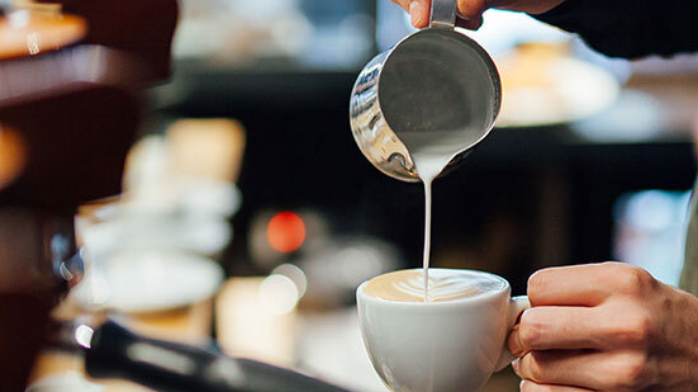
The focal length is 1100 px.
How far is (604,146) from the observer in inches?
95.4

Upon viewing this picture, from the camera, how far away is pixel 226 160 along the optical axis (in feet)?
8.25

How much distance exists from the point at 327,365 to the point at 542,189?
675mm

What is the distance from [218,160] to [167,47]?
157cm

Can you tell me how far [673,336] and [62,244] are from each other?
1.49 feet

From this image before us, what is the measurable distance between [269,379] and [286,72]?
6.76 ft

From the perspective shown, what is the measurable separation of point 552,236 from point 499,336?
169 centimetres

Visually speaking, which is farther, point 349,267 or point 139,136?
point 349,267

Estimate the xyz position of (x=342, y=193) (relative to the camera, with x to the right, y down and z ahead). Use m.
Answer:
(-0.02, -0.01, 2.90)

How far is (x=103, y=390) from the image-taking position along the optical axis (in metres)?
1.20

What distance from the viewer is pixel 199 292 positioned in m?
1.73

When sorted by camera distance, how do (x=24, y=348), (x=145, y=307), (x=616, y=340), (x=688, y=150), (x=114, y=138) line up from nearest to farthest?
(x=24, y=348)
(x=114, y=138)
(x=616, y=340)
(x=145, y=307)
(x=688, y=150)

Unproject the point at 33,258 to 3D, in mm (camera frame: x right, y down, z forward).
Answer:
(-138, 27, 487)

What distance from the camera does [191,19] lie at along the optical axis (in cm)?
296

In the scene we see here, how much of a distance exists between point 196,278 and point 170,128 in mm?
1013

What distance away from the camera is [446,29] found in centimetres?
92

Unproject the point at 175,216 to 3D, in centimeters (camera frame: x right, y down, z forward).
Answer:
(-30, 4, 194)

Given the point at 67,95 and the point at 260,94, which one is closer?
the point at 67,95

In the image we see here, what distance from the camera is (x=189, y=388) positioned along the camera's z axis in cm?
73

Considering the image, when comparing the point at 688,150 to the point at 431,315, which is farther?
the point at 688,150

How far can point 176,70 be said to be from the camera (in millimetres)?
2727

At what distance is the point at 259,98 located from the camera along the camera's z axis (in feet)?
8.99

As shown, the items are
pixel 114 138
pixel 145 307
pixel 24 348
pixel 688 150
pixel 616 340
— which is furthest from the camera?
pixel 688 150
